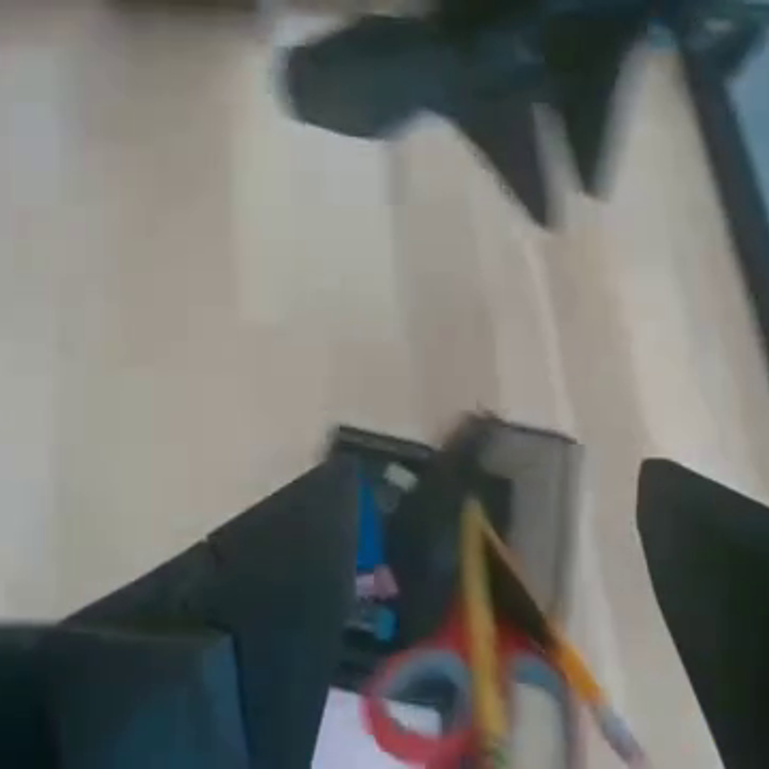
Are my fingertips within 10 centimeters of the organizer at <494, 481>? Reply YES or NO.
Answer: NO
